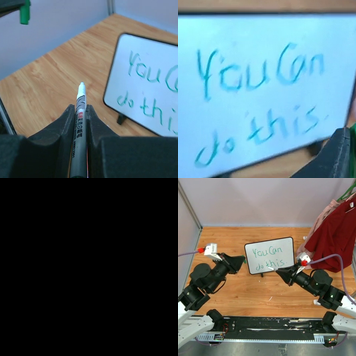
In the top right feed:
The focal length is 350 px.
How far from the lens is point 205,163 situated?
0.442 meters

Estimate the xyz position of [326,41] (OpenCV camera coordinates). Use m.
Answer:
(0.079, -0.064, 0.462)

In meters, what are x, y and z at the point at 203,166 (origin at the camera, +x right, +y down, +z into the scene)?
(-0.071, 0.092, 0.442)

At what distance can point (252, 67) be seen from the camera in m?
0.418

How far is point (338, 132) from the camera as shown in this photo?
14.2 centimetres

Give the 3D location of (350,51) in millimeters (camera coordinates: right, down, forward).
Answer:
(121, -55, 497)

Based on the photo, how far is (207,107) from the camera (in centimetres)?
41.0

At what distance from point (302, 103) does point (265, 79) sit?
3.12 inches

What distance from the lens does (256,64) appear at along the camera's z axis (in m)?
0.419

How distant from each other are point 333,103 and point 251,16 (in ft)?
0.675

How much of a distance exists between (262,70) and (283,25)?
59 millimetres

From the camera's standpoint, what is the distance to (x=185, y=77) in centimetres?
38.2

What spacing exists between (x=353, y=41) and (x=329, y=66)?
51 millimetres

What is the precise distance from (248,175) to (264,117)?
97 mm

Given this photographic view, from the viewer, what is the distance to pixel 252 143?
0.470 m

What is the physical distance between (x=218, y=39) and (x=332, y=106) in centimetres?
21.8

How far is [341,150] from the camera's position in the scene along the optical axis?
11.6 cm

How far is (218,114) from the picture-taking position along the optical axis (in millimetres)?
423
